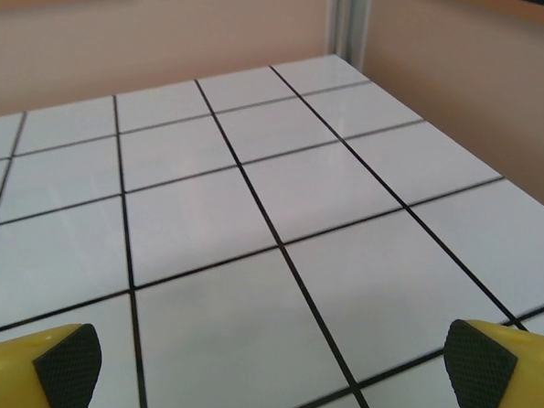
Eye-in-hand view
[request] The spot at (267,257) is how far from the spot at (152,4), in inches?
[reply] 13.4 inches
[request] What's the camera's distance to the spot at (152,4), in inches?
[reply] 16.1 inches
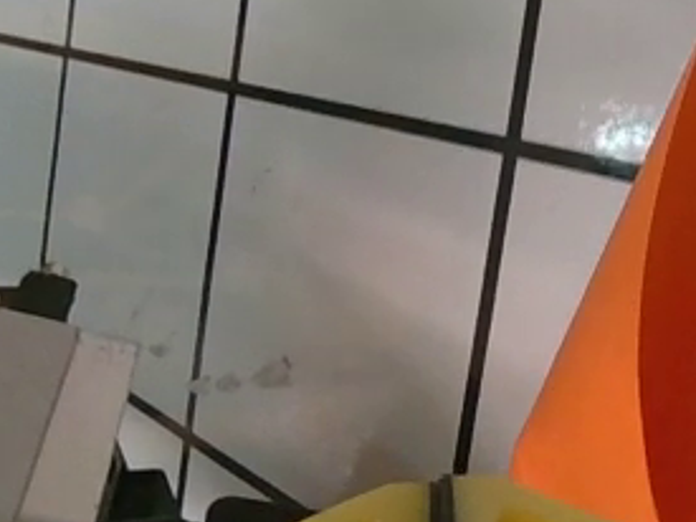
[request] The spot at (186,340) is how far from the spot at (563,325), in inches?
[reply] 5.2 inches
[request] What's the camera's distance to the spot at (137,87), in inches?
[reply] 12.3 inches
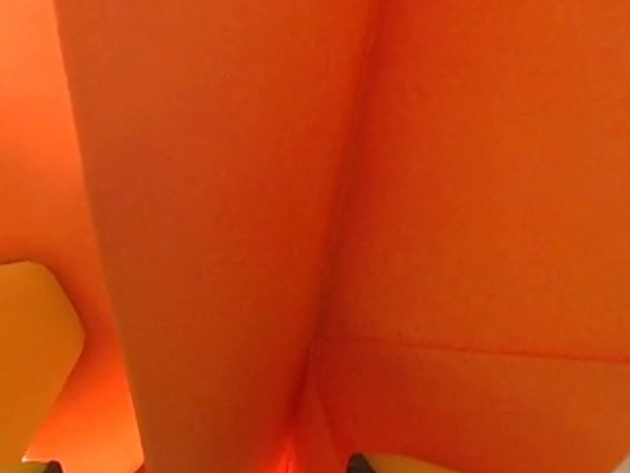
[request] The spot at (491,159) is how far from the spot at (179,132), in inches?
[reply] 1.8 inches
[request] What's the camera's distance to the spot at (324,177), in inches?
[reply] 3.9 inches
